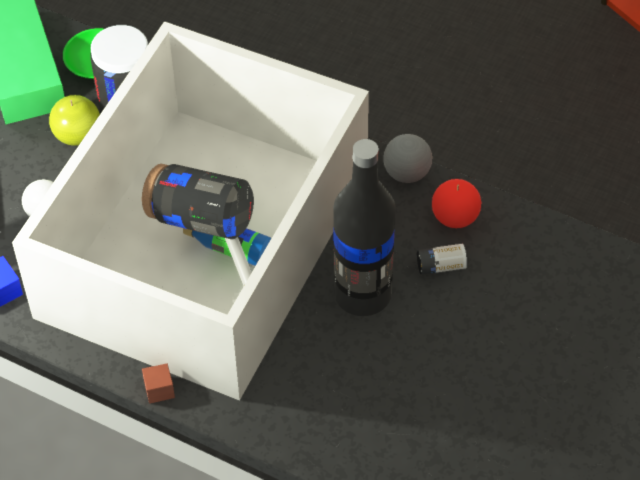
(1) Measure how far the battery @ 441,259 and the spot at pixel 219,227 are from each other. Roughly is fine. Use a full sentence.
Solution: The Euclidean distance from the battery @ 441,259 to the spot at pixel 219,227 measures 1 foot.
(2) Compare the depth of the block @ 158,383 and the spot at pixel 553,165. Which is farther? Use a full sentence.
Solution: Between the block @ 158,383 and the spot at pixel 553,165, the one lying at greater depth is the spot at pixel 553,165.
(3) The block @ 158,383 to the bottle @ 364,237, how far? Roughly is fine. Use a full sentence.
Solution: As the crow flies, the block @ 158,383 to the bottle @ 364,237 is 1 foot.
